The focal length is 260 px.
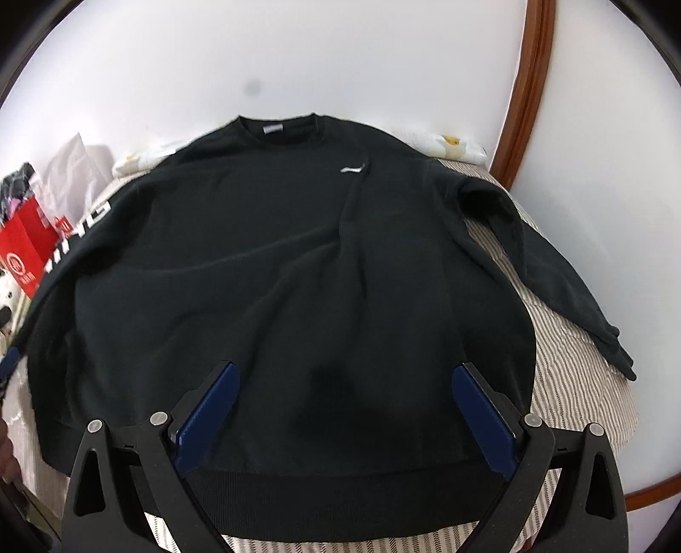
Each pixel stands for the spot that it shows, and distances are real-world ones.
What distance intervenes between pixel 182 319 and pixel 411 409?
0.203 meters

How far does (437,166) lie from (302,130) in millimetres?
274

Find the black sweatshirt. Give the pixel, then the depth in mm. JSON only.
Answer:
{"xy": [273, 263], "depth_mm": 249}

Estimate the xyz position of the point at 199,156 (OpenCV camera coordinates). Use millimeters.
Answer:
(-284, -252, 417)

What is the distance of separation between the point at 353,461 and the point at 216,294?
18.0 cm

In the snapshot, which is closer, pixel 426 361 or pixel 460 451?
pixel 460 451

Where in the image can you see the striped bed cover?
(570,383)

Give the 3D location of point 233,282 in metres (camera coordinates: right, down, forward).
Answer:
(-0.104, -0.003, 0.232)

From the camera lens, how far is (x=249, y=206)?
0.330m

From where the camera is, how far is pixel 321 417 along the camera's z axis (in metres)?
0.167

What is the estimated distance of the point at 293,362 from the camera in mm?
188

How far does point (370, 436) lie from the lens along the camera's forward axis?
6.34 inches

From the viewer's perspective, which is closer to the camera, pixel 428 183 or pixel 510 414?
pixel 510 414

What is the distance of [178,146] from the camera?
1.428 feet

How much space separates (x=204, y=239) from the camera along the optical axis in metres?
0.280

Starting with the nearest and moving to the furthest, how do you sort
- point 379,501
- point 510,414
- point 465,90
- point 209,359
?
1. point 510,414
2. point 379,501
3. point 209,359
4. point 465,90

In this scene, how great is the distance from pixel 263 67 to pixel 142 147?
13.46 inches

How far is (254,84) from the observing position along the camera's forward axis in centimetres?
40.7

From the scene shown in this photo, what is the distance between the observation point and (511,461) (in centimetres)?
5.4
